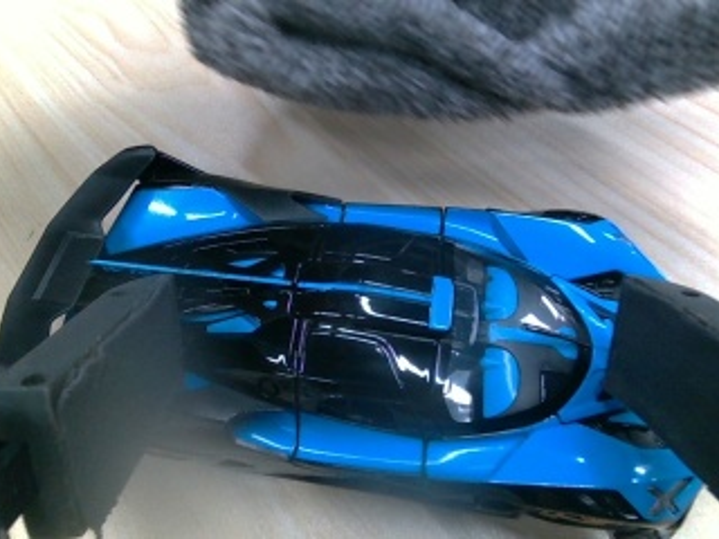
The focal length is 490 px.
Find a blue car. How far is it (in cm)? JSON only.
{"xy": [398, 326], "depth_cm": 9.4}
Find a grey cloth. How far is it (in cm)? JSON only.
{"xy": [454, 59], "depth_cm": 11.2}
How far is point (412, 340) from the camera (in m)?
0.094
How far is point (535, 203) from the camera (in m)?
0.149
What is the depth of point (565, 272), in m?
0.109
